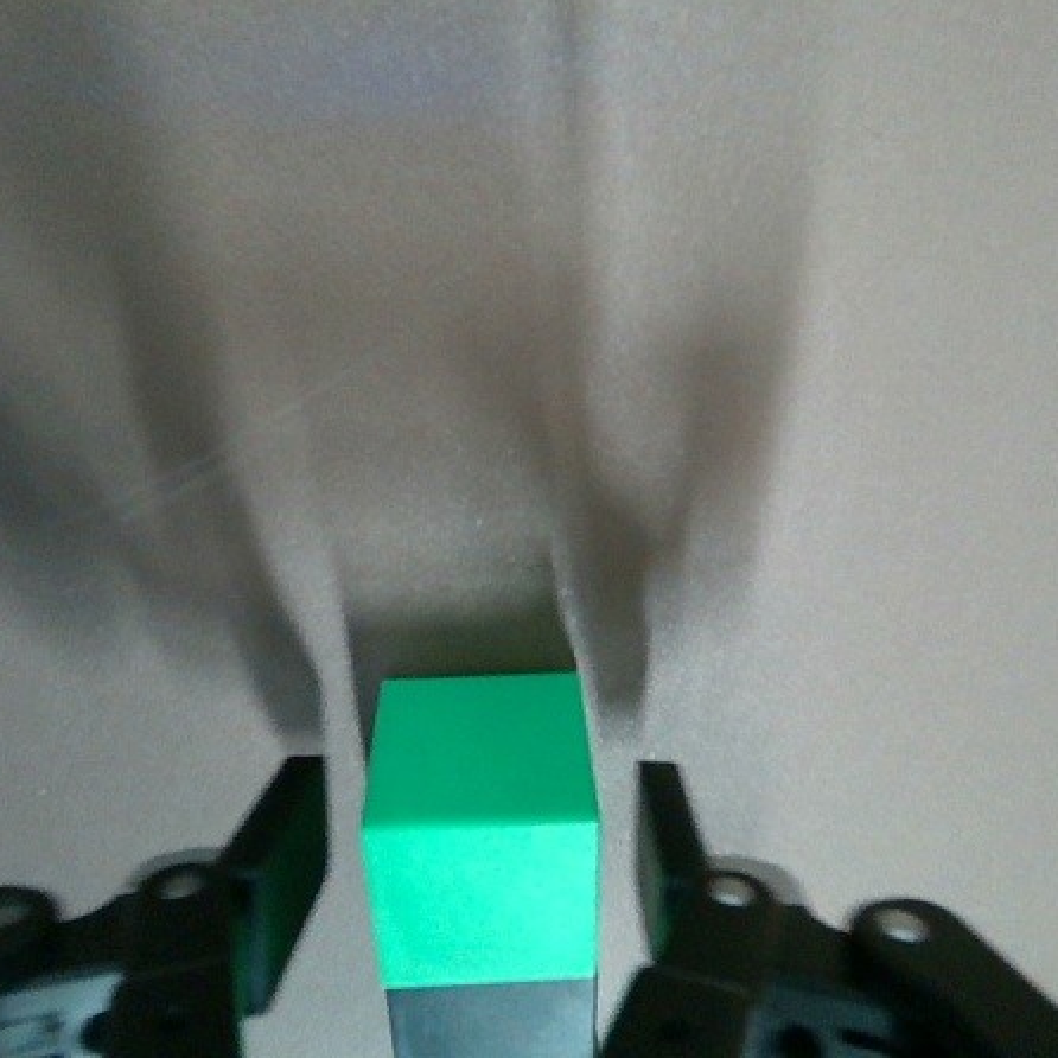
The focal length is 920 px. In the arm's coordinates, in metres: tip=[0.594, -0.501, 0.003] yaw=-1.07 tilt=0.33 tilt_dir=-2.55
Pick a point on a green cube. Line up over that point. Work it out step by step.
Green cube: at (480, 833)
Where the gripper would land: (480, 846)
Error right in the image ≈ 0.003 m
Error up in the image ≈ 0.035 m
Image right, in the arm's axes = (cos(yaw), sin(yaw)) = (cos(-1.07), sin(-1.07)) = (0.480, -0.877)
Image up, in the arm's axes = (-sin(yaw), cos(yaw)) = (0.877, 0.480)
Move = error right · image right + error up · image up = 0.003 · (0.480, -0.877) + 0.035 · (0.877, 0.480) = (0.032, 0.014) m
New position = tip + move = (0.594, -0.501) + (0.032, 0.014) = (0.626, -0.487) m
Distance to move = √(0.032² + 0.014²) = 0.035 m
Lined up before moving (within 0.02 m)? 0.035 ≥ 0.02, so no
